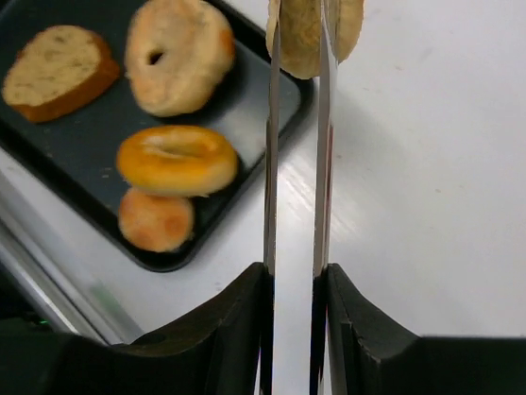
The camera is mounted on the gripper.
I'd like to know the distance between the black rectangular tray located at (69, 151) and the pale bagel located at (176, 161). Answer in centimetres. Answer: 15.2 centimetres
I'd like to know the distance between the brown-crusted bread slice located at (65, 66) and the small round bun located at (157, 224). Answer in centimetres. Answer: 18.0 centimetres
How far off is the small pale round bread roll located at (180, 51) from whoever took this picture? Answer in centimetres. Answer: 31.3 centimetres
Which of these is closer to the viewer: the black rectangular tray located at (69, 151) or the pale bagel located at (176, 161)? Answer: the pale bagel
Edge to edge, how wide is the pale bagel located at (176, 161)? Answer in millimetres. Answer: 97 millimetres
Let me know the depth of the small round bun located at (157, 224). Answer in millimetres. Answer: 317 millimetres
